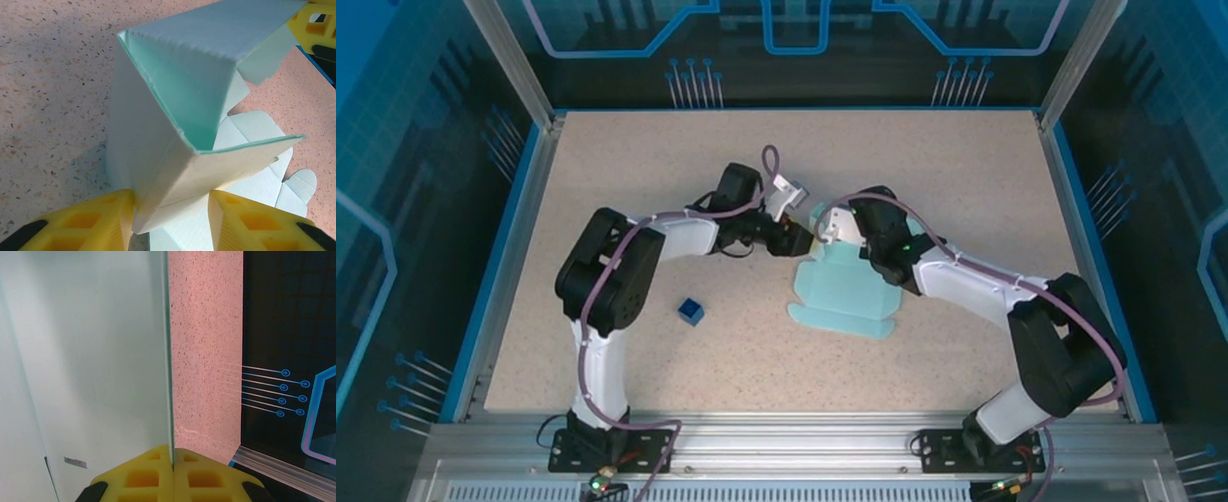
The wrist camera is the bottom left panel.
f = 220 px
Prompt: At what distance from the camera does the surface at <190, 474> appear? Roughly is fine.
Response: The camera sees the surface at <190, 474> at a depth of 70 millimeters.

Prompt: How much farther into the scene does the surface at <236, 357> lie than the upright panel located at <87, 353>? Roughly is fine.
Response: Depth-wise, the surface at <236, 357> exceeds the upright panel located at <87, 353> by 289 millimeters.

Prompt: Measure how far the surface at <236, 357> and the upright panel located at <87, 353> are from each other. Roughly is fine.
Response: The real-world distance between the surface at <236, 357> and the upright panel located at <87, 353> is approximately 351 millimeters.

